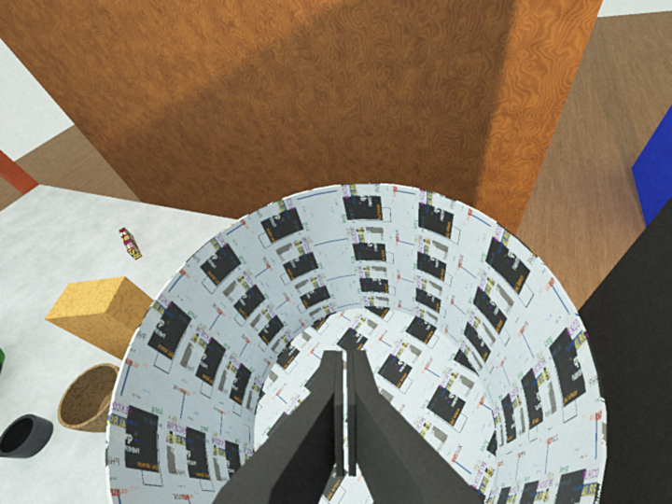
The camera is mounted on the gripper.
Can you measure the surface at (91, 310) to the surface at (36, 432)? 17.7 cm.
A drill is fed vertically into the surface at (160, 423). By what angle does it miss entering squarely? 90 degrees.
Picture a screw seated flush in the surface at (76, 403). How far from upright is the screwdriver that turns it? 86 degrees.
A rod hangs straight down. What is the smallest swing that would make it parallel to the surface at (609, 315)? 0 degrees.
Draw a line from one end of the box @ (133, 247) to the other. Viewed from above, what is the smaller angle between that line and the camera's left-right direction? 51 degrees.
